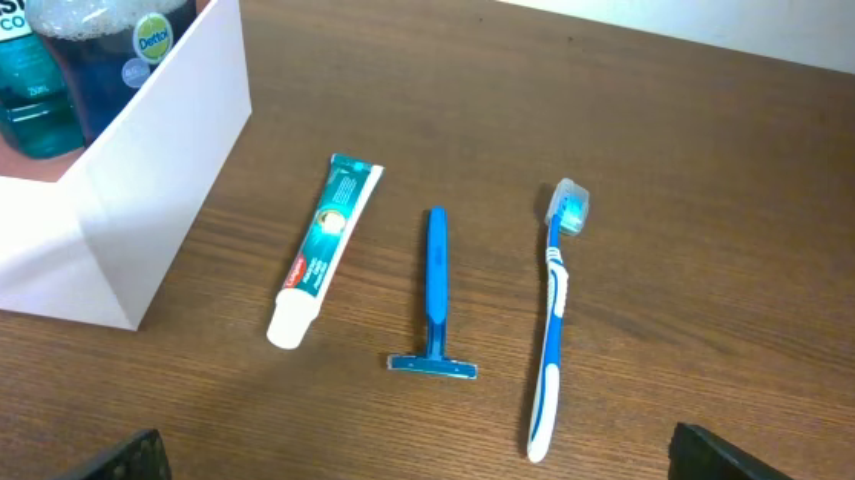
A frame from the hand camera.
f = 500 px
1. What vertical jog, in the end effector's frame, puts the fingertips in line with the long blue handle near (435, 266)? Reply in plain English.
In gripper coordinates, the vertical correction needed to align with the long blue handle near (435, 266) is 0.037m down.
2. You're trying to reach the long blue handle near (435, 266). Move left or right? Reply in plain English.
Going by the photo, right.
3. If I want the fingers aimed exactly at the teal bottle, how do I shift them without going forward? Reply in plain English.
Move the gripper 0.207m to the left and 0.066m up.
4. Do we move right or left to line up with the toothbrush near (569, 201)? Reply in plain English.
The answer is right.
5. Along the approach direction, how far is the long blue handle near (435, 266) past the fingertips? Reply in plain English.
About 0.176m, forward only.
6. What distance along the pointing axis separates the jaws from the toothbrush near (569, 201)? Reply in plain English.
Approximately 0.240m.
